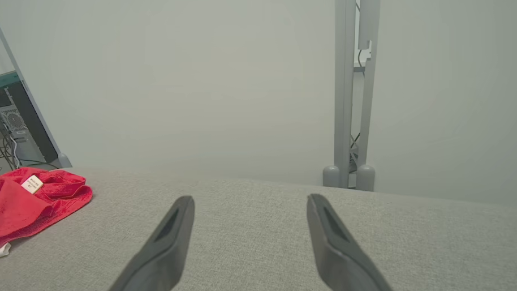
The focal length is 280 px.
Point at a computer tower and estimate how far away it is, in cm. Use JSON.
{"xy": [7, 99], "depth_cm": 125.2}
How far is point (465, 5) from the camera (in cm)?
43.3
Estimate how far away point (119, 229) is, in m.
0.33
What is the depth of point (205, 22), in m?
0.59
